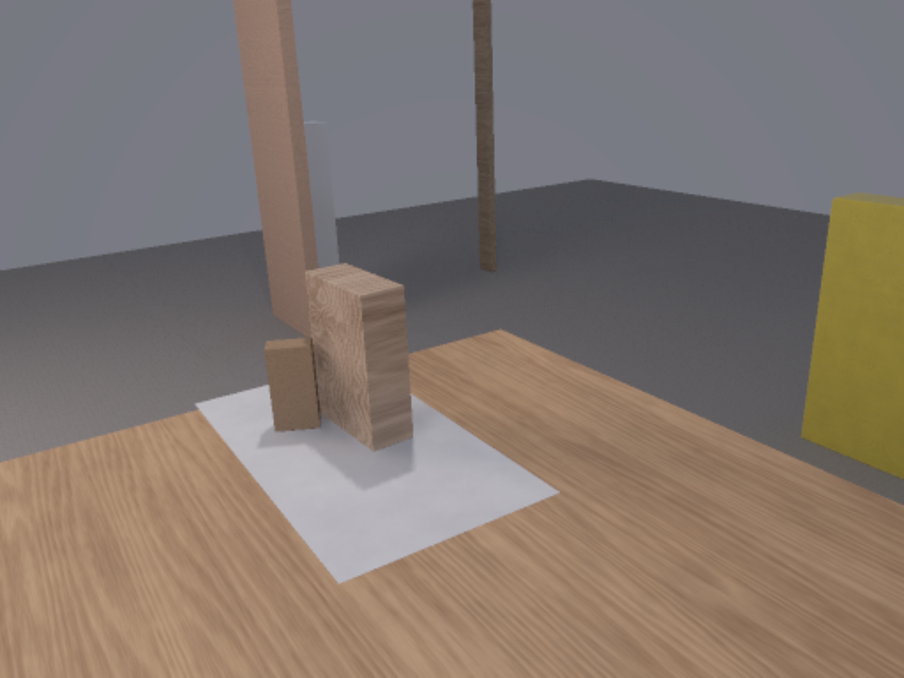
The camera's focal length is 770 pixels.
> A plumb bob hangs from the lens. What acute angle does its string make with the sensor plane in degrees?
20
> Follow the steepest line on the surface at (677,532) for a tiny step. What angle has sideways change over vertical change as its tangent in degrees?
90
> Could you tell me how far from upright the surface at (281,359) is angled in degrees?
0
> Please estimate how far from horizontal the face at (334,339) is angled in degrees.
90
